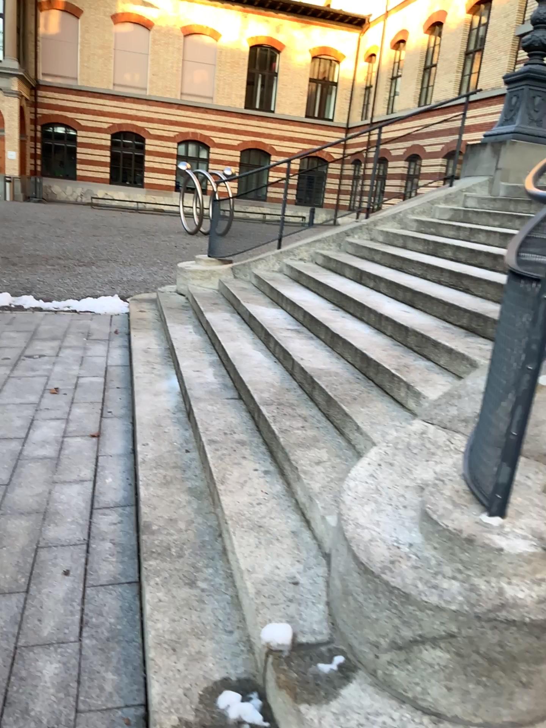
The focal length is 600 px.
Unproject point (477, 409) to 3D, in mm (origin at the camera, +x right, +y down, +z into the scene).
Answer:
(641, 167, 1857)

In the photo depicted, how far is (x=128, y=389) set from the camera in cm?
456

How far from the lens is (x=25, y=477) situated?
3178mm

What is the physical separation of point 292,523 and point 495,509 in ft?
2.93

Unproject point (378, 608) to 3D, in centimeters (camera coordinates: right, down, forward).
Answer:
(29, 69, 162)

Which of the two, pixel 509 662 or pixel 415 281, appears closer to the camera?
pixel 509 662

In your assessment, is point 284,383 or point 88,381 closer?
point 284,383

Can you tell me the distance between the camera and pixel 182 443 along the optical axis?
3.35 metres

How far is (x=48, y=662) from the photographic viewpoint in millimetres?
1979

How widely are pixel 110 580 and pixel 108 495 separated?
0.70m

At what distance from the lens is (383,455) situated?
2254 mm

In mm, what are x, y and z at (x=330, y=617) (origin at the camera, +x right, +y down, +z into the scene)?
(182, 818, 1868)

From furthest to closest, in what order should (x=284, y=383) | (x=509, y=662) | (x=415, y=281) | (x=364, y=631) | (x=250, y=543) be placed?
1. (x=415, y=281)
2. (x=284, y=383)
3. (x=250, y=543)
4. (x=364, y=631)
5. (x=509, y=662)

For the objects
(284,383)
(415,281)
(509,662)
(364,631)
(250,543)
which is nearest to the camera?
(509,662)

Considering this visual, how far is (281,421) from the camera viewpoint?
121 inches

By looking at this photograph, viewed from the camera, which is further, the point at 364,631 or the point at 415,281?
the point at 415,281

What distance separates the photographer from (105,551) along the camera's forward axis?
2572 millimetres

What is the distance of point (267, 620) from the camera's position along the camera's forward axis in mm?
1933

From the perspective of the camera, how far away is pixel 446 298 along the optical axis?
389cm

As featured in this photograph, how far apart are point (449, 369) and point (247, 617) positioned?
5.55 feet

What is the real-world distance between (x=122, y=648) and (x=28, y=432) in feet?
6.53

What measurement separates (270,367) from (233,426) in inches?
30.1

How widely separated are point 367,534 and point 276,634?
1.29ft
